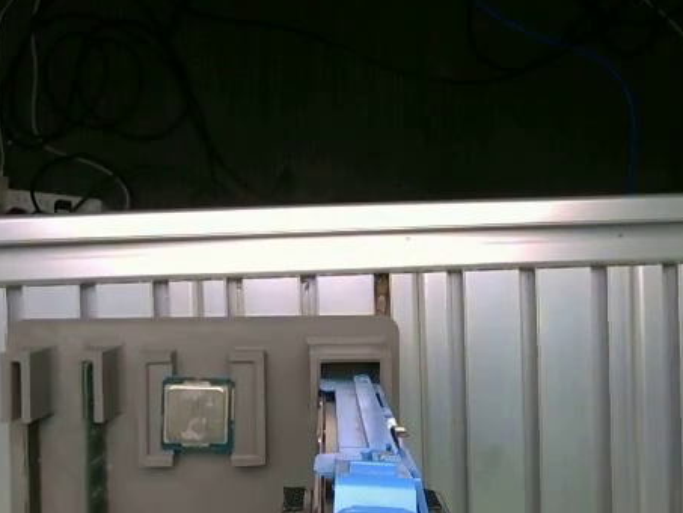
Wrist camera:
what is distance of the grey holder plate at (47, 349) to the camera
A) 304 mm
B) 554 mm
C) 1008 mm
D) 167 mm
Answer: A
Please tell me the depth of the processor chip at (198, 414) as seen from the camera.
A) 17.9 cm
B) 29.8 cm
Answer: B
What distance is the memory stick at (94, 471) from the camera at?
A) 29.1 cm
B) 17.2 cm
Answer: A
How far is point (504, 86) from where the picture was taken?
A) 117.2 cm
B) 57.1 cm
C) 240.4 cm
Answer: A
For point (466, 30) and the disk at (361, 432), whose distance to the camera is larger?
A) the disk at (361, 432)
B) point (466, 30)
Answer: B
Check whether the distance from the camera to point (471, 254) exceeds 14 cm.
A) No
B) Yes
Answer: B
